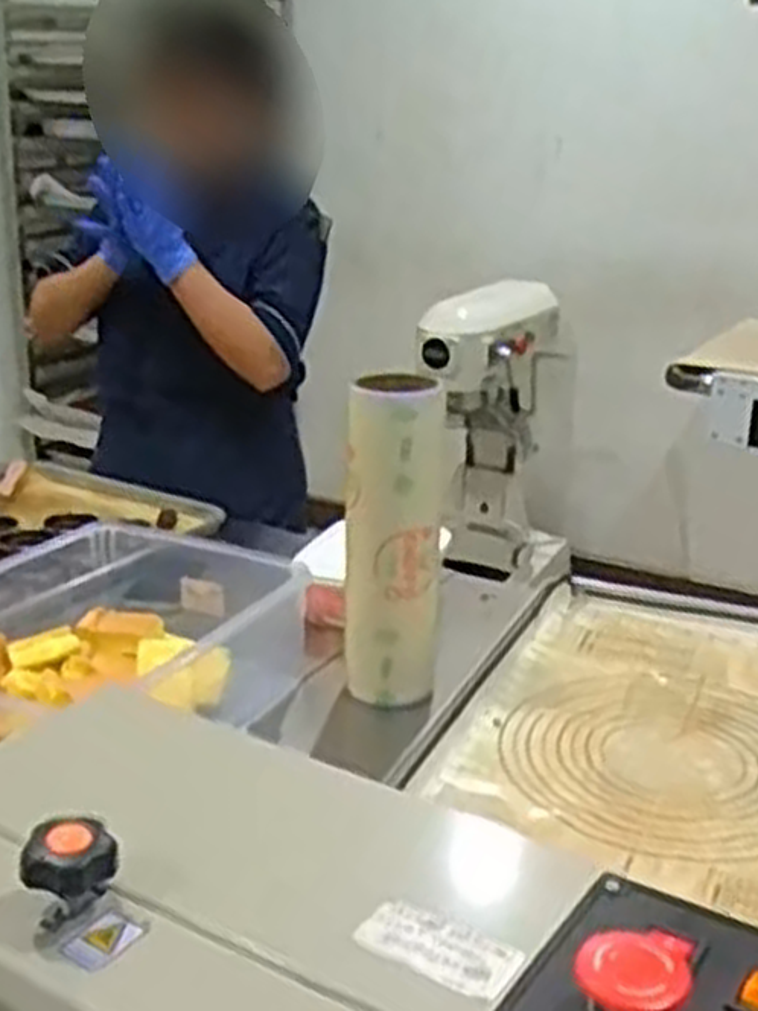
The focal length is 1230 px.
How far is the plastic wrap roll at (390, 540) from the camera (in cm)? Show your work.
Endpoints: (400, 372), (390, 707)
Physical span ≈ 32.0 cm
Span in the image = √((400 - 390)² + (707 - 372)²) = 335 px
Distance from the camera = focal length × physical span / span in the image = 1230 × 32.0 / 335 = 117.5 cm
